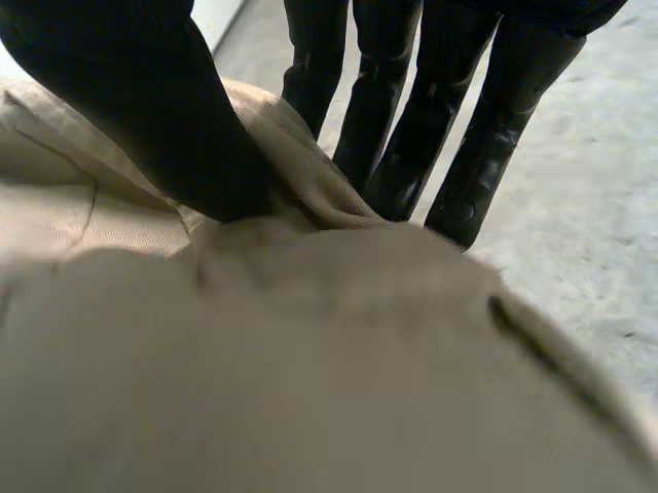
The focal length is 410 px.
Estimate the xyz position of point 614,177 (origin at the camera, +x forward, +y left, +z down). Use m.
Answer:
(0.549, -0.396, -0.090)

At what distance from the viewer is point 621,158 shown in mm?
557

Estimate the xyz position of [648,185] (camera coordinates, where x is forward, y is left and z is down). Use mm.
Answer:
(532, -429, -77)

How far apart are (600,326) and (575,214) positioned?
15.4 centimetres

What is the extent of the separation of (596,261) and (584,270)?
20 millimetres

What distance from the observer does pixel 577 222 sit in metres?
0.535

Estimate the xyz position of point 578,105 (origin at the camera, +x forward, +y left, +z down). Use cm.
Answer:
(61.3, -38.7, -21.1)

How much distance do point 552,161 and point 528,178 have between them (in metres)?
0.042

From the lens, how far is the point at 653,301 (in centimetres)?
46.6

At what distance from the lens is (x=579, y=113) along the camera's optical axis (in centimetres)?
60.7

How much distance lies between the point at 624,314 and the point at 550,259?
0.334ft

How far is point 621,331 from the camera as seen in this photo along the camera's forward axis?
1.520 ft

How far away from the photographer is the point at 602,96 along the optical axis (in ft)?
1.989

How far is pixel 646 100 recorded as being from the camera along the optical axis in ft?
1.904

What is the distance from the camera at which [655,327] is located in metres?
0.454

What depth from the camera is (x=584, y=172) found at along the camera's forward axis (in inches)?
22.26
